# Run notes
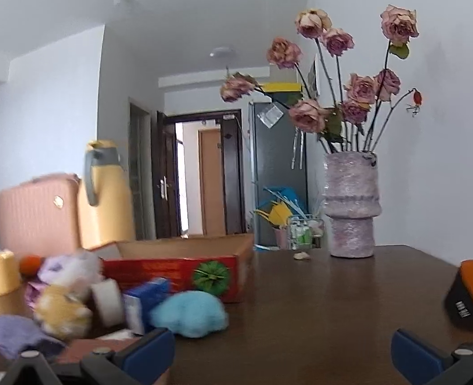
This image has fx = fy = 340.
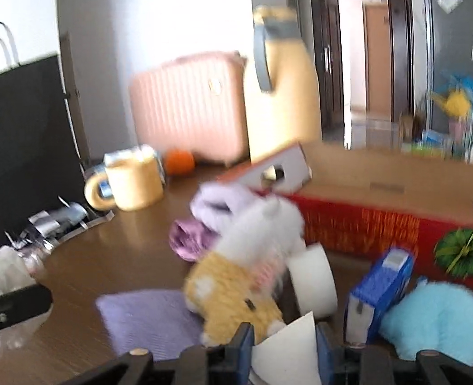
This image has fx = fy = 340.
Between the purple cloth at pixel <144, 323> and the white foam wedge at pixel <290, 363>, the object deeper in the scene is the purple cloth.
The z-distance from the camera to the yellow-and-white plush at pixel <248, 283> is 0.24 m.
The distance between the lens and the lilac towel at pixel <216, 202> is 0.35 m.
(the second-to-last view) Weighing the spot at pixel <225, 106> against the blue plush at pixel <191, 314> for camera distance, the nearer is the blue plush at pixel <191, 314>.
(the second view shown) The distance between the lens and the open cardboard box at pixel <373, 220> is 0.31 m.
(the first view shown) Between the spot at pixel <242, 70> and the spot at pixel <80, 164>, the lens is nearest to the spot at pixel <80, 164>.
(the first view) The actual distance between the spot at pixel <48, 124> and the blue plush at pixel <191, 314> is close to 3.43 m.
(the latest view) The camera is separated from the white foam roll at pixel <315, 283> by 0.24 m.
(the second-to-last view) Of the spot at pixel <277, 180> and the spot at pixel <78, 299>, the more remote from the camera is the spot at pixel <277, 180>.
